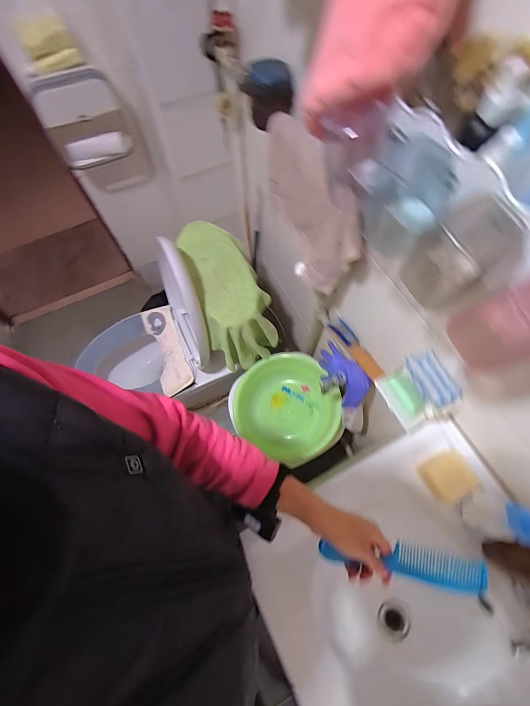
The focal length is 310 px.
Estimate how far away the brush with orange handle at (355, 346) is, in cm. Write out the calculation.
Endpoints: (331, 320), (379, 378)
Real size ≈ 19.6 cm
Apparent size = sqrt((379 - 331)^2 + (378 - 320)^2) = 75 px
Distance from the camera = focal length * real size / apparent size = 310 * 19.6 / 75 = 81.0 cm
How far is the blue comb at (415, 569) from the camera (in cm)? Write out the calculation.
Endpoints: (320, 540), (487, 581)
Real size ≈ 23.8 cm
Apparent size = sqrt((487 - 320)^2 + (581 - 540)^2) = 172 px
Distance from the camera = focal length * real size / apparent size = 310 * 23.8 / 172 = 42.9 cm
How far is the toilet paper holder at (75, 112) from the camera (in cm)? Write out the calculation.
Endpoints: (63, 72), (94, 167)
Real size ≈ 30.2 cm
Apparent size = sqrt((94 - 63)^2 + (167 - 72)^2) = 100 px
Distance from the camera = focal length * real size / apparent size = 310 * 30.2 / 100 = 93.6 cm
